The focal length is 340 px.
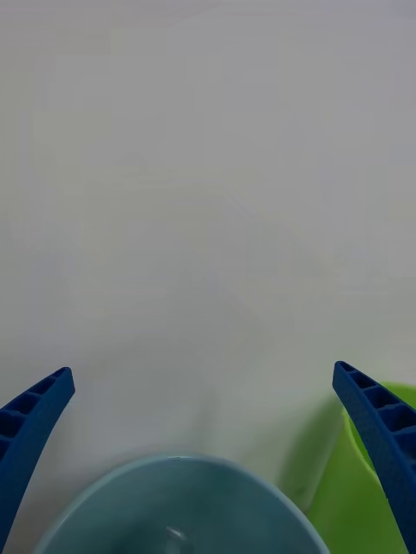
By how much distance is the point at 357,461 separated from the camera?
0.857 feet

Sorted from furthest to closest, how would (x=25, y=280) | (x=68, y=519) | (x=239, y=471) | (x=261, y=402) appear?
1. (x=261, y=402)
2. (x=239, y=471)
3. (x=68, y=519)
4. (x=25, y=280)

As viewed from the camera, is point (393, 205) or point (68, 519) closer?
point (68, 519)

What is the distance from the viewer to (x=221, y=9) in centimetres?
15.7

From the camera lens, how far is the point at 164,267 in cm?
18.5

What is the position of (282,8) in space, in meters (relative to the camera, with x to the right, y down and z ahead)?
(0.038, -0.136, 0.169)

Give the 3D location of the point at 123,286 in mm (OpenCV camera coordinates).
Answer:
(-44, 4, 179)

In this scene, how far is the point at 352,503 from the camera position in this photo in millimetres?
267

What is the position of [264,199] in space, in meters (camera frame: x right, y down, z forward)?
(0.034, -0.046, 0.199)

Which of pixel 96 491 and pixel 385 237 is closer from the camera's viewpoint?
pixel 96 491

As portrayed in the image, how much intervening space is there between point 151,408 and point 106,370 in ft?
0.16

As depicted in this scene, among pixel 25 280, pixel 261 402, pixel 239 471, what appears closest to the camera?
pixel 25 280

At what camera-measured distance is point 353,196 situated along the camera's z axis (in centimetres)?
22.7

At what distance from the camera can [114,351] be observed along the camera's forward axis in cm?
19.2

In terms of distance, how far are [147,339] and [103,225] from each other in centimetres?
7.2

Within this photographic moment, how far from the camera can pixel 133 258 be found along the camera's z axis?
17.6 centimetres

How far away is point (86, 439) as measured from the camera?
210 millimetres

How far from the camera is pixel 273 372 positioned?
0.27 m

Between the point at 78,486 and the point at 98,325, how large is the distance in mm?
121

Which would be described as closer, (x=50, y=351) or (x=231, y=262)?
(x=50, y=351)

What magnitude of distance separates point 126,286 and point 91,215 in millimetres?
40

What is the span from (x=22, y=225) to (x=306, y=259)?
0.17 meters
